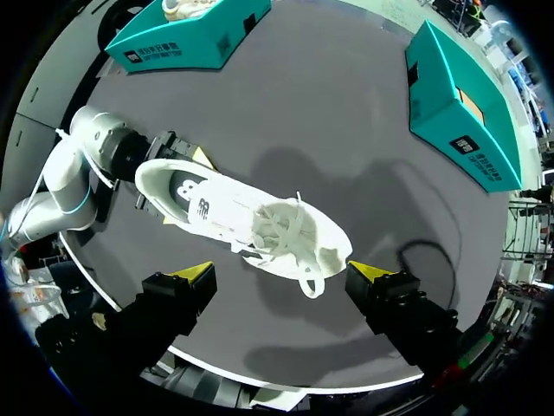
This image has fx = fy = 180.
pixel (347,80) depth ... 28.6cm
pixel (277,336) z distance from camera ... 26.5cm
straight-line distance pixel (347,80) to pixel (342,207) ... 24.7cm
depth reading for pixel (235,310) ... 27.0cm
